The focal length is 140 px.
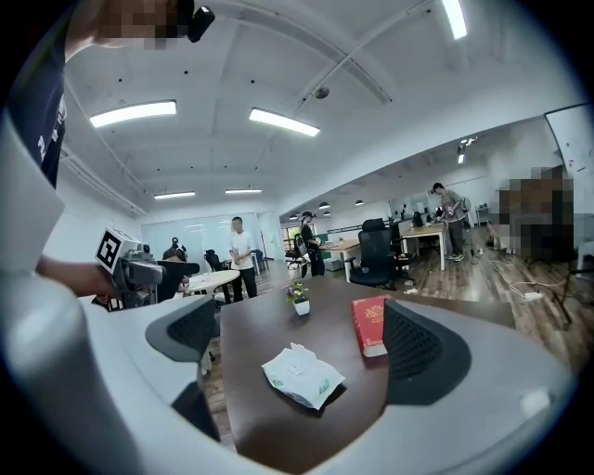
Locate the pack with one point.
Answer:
(303, 375)

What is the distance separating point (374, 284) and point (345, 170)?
2807mm

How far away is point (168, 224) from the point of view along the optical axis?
4.245m

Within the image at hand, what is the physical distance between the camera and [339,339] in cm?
41.4

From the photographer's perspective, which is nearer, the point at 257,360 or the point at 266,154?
the point at 257,360

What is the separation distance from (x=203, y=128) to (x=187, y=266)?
3714mm

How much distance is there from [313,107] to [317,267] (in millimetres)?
3280

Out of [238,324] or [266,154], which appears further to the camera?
[266,154]

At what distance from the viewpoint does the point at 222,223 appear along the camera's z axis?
5344 mm

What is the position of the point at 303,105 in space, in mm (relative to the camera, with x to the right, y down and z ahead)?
(92, -1942, 1698)

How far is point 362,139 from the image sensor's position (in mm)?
2671

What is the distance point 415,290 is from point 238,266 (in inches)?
115.98

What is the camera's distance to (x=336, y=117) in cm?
263.7

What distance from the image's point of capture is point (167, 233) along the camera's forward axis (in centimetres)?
420.5

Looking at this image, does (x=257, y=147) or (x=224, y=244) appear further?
(x=224, y=244)

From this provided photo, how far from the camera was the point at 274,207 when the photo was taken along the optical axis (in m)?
6.475

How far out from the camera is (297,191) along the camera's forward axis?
514.3cm

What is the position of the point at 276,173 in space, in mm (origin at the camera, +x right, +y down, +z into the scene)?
(-865, -2472, 5509)
